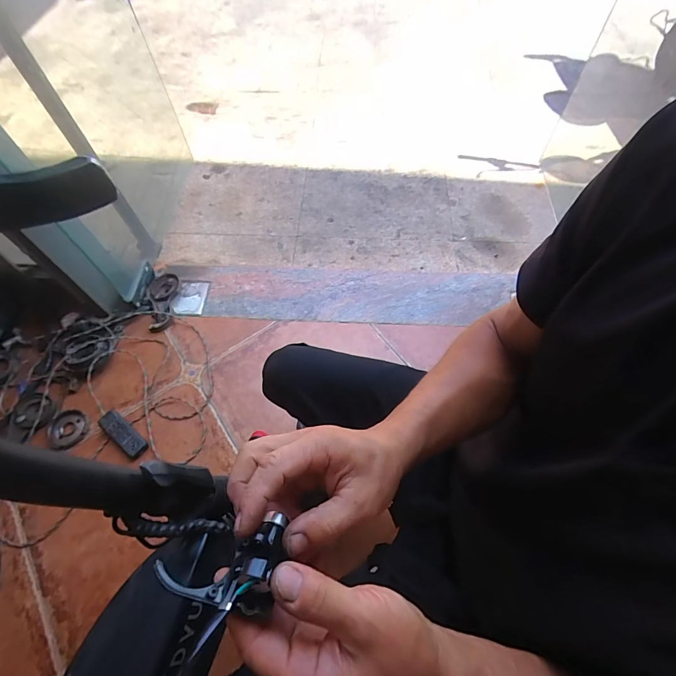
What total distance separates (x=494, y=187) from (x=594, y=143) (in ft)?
1.69

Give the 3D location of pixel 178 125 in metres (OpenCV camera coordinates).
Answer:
(-0.669, -0.890, 1.562)

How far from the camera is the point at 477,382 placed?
1.167 ft

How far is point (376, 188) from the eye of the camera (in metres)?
1.45

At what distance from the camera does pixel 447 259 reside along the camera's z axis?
129.9cm

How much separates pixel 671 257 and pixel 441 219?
4.144ft

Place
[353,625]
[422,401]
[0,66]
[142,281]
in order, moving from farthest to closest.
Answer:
[0,66]
[142,281]
[422,401]
[353,625]

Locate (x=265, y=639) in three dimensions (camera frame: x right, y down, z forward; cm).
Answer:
(-4.1, 16.9, 21.0)

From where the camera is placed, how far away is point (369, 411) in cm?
56.8

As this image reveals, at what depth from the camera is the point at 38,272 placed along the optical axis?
39.61 inches

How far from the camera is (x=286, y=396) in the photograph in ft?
1.89

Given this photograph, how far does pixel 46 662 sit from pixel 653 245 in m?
1.15

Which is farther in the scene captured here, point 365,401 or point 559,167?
point 559,167

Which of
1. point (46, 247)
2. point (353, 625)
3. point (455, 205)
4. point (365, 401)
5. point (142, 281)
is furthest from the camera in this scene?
point (455, 205)

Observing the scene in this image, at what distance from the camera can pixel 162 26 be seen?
1839 millimetres

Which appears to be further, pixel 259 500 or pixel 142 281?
pixel 142 281

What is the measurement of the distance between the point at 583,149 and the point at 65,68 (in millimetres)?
2347

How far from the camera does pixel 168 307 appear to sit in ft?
3.63

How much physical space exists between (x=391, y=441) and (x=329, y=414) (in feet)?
0.95

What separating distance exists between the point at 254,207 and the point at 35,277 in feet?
2.39

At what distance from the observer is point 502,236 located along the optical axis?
1345mm

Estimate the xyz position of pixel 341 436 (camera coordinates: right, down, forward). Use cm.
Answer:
(0.3, 7.2, 27.5)

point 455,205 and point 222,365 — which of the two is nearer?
point 222,365
